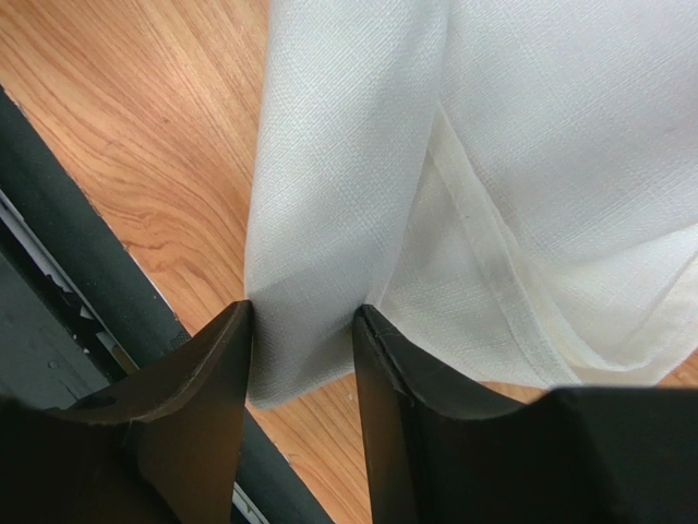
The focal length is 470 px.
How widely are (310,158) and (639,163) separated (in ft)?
0.33

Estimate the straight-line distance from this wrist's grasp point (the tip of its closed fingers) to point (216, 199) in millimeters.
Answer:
48

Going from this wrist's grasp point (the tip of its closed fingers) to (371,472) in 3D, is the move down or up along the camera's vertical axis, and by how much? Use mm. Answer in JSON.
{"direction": "down", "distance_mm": 32}

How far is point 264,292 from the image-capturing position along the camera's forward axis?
14.0 cm

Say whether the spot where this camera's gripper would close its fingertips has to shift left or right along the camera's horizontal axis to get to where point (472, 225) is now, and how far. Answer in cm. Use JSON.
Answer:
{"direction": "right", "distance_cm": 5.5}

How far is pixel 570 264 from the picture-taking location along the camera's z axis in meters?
0.16

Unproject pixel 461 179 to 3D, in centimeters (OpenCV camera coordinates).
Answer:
(3.5, -2.6, 15.3)

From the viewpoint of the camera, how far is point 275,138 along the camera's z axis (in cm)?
12.8

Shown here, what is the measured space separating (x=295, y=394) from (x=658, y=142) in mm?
137

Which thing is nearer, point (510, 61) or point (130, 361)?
point (510, 61)

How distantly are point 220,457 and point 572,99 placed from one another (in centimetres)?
13.8

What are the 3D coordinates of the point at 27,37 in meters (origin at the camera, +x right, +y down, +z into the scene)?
(-0.102, -0.071, 0.138)

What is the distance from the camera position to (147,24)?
138 mm

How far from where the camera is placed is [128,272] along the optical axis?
0.557 feet

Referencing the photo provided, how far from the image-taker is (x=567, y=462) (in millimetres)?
35

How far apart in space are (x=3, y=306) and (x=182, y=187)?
0.09m

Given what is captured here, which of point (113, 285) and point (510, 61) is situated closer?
point (510, 61)

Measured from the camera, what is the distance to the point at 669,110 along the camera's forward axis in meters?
0.15

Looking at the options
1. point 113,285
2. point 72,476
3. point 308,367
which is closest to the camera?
point 72,476

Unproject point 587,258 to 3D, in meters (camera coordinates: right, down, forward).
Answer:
(0.077, -0.001, 0.161)

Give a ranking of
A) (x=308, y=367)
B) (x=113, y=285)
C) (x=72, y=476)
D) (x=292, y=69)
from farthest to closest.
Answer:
(x=113, y=285), (x=308, y=367), (x=292, y=69), (x=72, y=476)

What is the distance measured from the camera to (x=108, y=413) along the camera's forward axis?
64 mm

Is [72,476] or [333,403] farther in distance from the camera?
[333,403]

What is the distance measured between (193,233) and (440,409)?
4.67 inches

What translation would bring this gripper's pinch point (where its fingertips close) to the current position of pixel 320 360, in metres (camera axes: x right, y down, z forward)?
(0.006, 0.015, 0.002)

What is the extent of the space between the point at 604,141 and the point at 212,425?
0.14m

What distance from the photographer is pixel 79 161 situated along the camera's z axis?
15.1cm
